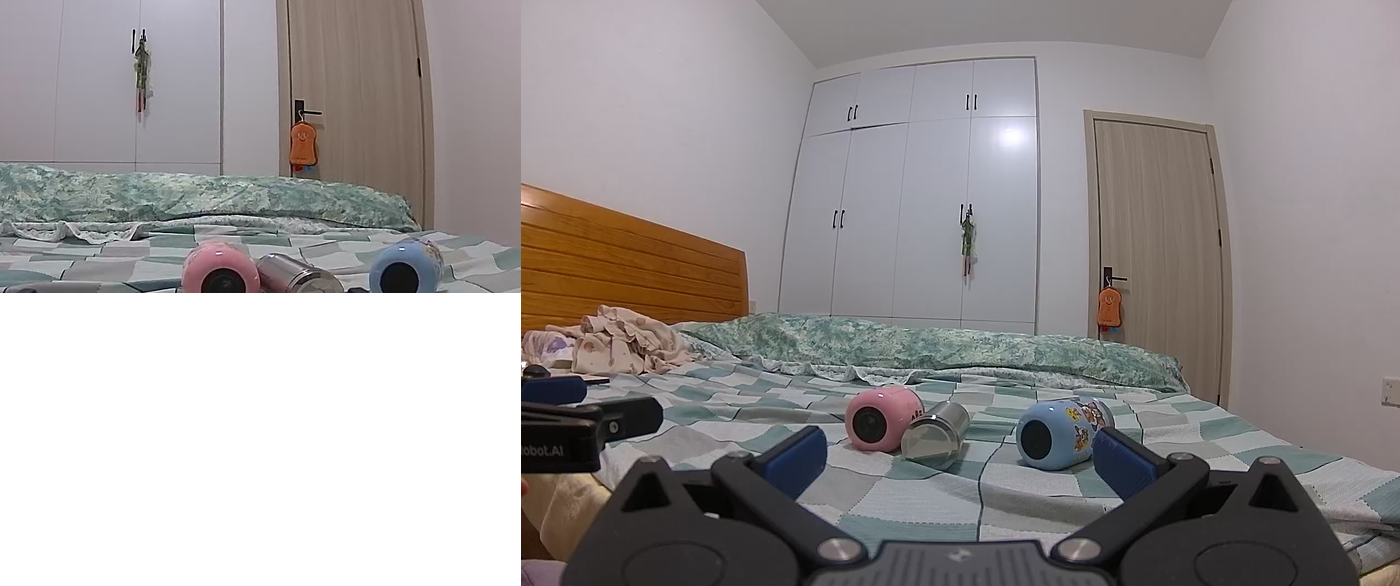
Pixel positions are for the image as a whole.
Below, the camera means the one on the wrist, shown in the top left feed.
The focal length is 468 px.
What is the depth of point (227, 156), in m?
2.404
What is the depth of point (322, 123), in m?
2.431
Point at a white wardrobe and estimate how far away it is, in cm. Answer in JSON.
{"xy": [83, 24], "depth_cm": 239.7}
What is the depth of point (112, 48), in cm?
239.8
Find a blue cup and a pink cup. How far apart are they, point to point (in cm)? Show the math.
Blue cup: at (407, 268), depth ~ 47.8 cm
Pink cup: at (217, 282), depth ~ 47.0 cm
Offset in the image plane ~ 21.5 cm
Depth offset = 47.8 - 47.0 = 0.8 cm
Distance = sqrt(offset in the image plane**2 + depth offset**2) = sqrt(21.5**2 + 0.8**2) = 21.5 cm
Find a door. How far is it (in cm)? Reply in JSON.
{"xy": [351, 55], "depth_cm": 245.3}
